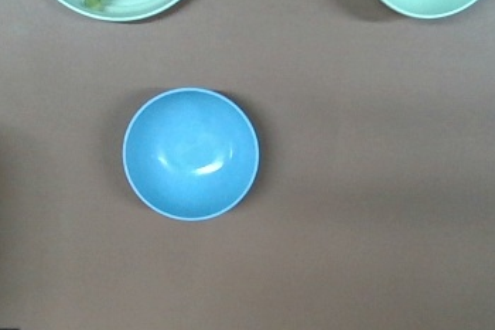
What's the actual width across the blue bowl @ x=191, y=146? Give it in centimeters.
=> About 13.6 centimeters, judging by the image.
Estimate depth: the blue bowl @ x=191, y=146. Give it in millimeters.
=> It's about 594 millimeters away.
